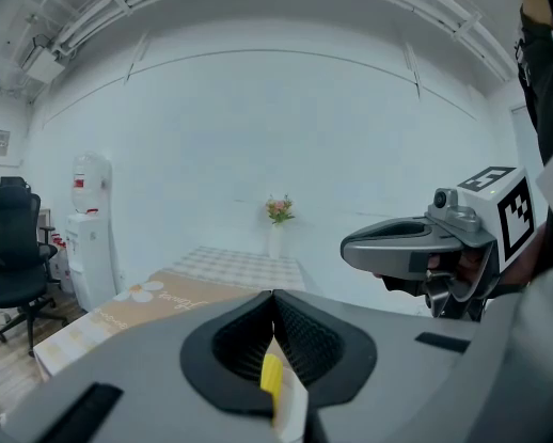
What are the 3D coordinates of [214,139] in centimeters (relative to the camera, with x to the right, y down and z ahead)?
(-39.0, -51.9, 89.7)

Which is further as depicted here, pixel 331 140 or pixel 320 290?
pixel 320 290

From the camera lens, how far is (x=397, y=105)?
85.2cm

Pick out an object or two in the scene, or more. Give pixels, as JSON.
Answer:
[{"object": "water dispenser", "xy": [91, 226]}]

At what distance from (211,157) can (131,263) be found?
1.069 meters

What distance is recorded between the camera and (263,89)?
85.1 centimetres

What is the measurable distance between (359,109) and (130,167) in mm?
1690

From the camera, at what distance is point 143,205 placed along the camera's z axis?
0.948 m

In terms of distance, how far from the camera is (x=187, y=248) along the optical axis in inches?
38.51

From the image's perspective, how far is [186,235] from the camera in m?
0.969

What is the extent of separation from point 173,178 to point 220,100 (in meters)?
0.609

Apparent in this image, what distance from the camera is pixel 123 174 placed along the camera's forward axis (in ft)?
3.015

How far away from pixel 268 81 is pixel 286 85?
0.408 feet

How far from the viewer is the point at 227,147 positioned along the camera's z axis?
2.966 ft

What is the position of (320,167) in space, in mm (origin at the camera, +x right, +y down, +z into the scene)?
(266, -323, 915)

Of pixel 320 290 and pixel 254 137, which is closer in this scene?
pixel 254 137

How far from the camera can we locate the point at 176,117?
873mm
